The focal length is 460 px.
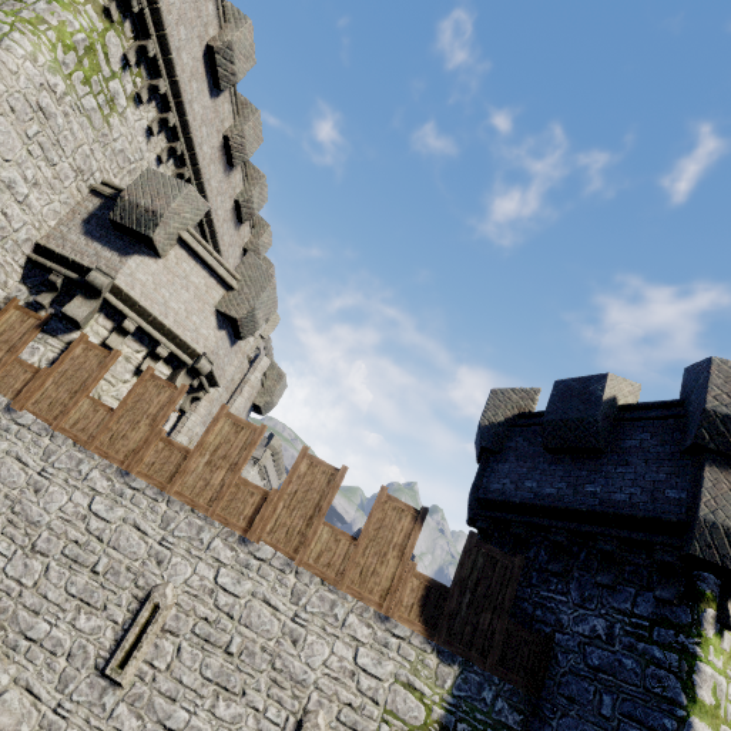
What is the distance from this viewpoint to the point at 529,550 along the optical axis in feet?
34.4

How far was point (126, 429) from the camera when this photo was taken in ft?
31.6

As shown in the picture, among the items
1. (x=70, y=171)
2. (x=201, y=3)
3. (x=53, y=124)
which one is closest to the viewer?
(x=53, y=124)

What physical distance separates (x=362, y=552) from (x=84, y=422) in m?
6.60

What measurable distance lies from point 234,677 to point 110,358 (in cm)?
715

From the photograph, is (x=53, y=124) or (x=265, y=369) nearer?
(x=53, y=124)

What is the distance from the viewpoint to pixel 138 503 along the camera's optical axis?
905 centimetres

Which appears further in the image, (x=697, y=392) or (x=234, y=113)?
(x=234, y=113)

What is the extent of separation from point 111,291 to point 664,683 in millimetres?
13273

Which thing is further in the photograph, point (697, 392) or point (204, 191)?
point (204, 191)

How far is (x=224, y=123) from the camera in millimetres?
15502

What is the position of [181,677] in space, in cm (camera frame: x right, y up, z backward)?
(-331, -557, -794)

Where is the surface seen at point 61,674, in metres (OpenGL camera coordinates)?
(-5.38, -5.46, -7.70)

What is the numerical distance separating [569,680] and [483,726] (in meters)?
1.71

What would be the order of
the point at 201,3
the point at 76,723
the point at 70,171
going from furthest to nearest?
1. the point at 201,3
2. the point at 70,171
3. the point at 76,723

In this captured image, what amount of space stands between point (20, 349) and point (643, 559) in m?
13.7

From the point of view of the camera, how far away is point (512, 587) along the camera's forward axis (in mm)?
9300

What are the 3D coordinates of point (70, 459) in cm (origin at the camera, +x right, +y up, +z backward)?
(-629, -200, -924)

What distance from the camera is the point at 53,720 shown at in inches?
292

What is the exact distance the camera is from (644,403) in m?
10.1

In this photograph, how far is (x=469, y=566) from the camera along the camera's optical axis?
9.41 metres

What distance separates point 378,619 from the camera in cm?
878

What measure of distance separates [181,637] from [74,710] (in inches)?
77.7
